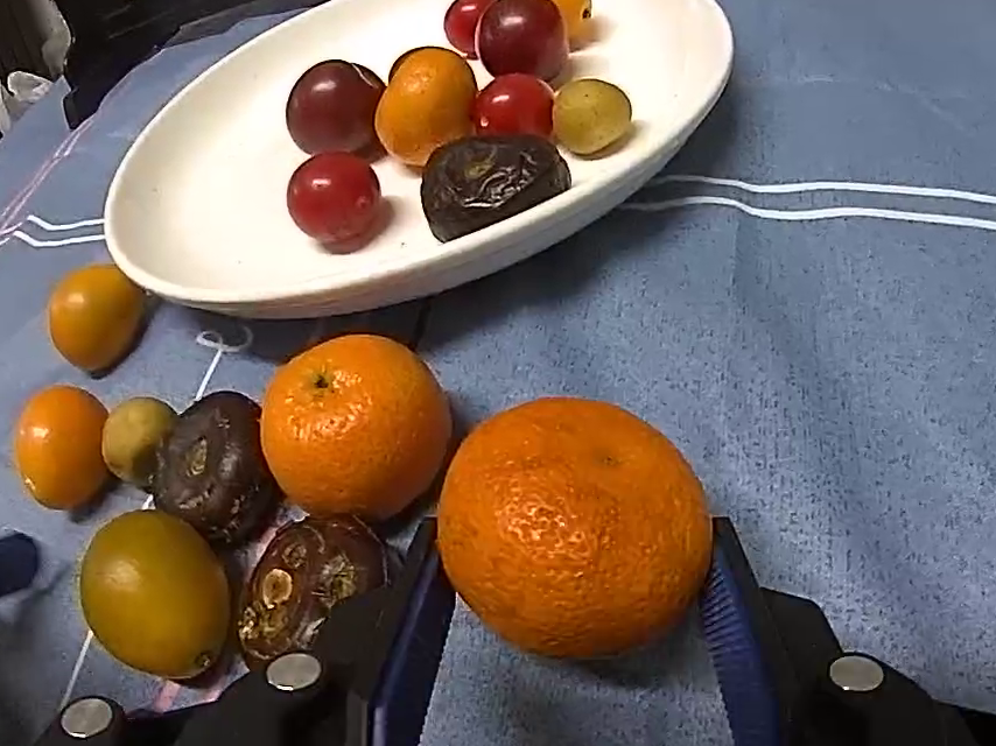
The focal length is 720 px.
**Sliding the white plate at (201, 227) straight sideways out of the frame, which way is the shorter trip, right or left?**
left

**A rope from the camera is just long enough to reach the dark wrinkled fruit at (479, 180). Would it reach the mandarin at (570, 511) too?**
yes

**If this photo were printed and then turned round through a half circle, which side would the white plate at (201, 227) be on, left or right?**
right

